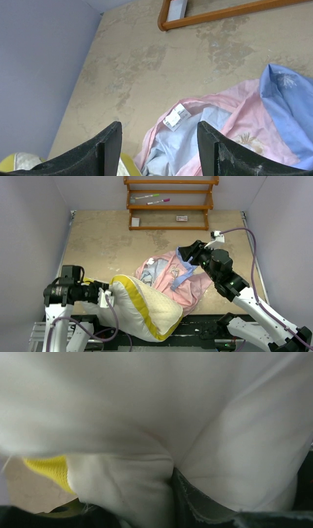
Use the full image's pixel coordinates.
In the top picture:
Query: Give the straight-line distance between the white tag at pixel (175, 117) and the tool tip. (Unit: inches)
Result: 11 in
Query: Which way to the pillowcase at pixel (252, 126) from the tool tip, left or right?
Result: right
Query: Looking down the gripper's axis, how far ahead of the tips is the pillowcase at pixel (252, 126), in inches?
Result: 5 in
